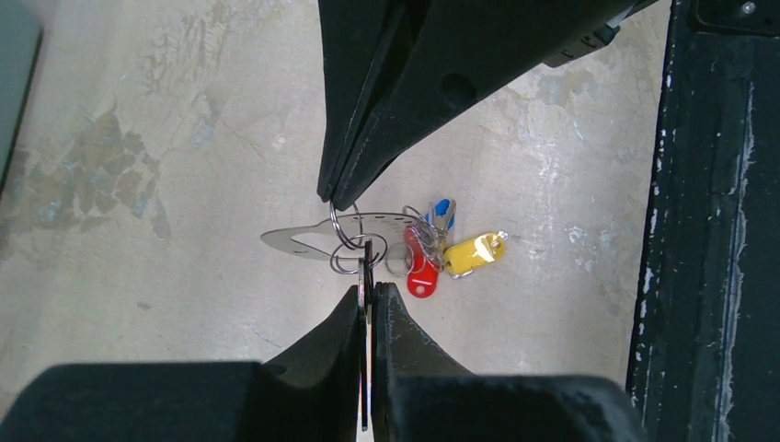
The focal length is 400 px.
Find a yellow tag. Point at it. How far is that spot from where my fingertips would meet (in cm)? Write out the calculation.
Where the fingertips would meet: at (374, 289), depth ≈ 14.8 cm
Yellow tag: at (472, 253), depth ≈ 29.9 cm
Ahead = object depth − fingertip depth = 29.9 − 14.8 = 15.1 cm
Right of the fingertips ≈ 6.5 cm
Down from the fingertips ≈ -0.2 cm
Total distance = √(ahead² + right² + down²) = √(15.1² + 6.5² + (-0.2)²) = 16.4 cm
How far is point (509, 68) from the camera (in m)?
0.064
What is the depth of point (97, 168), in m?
0.311
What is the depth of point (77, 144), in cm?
31.3
